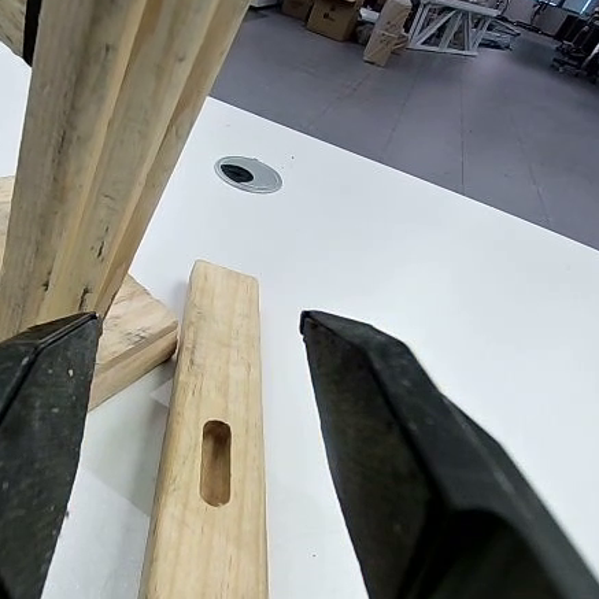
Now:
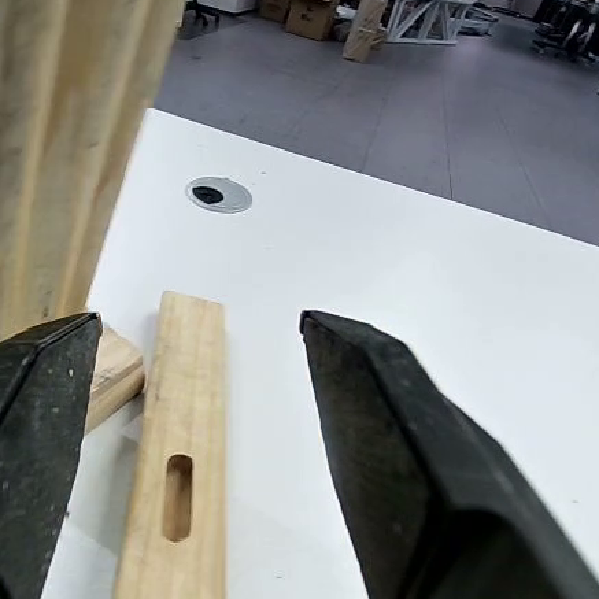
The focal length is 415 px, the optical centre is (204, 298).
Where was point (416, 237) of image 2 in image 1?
[447, 231]
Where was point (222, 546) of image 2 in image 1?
[262, 513]
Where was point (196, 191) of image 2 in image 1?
[225, 168]
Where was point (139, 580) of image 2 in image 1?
[177, 540]
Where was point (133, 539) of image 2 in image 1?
[170, 498]
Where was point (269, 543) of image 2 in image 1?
[302, 517]
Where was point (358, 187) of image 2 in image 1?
[389, 177]
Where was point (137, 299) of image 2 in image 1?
[167, 266]
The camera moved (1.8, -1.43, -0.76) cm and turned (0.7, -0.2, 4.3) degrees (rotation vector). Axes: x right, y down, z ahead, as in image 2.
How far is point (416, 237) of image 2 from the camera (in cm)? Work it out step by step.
Same point in image 1: (447, 231)
Lens distortion: small
Without the rotation = (447, 231) rotated by (-0.7, 0.2, -4.3) degrees = (443, 218)
Parallax in x = 443 − 416 = 27 px
Pixels from centre = 443 − 204 = 239 px
Depth = (focal length × move right − pixels from centre × move ahead) ÷ parallax = (415 × 1.8 − 239 × (-0.76)) ÷ 27 = (747 − (-181.64)) ÷ 27 = 928.64 ÷ 27 = 34.4 cm
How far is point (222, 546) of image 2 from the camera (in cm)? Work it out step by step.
Same point in image 1: (262, 513)
Lens distortion: small
Without the rotation = (262, 513) rotated by (-0.7, 0.2, -4.3) degrees = (280, 515)
Parallax in x = 280 − 222 = 58 px
Pixels from centre = 280 − 204 = 76 px
Depth = (focal length × move right − pixels from centre × move ahead) ÷ parallax = (415 × 1.8 − 76 × (-0.76)) ÷ 58 = (747 − (-57.76)) ÷ 58 = 804.76 ÷ 58 = 13.9 cm
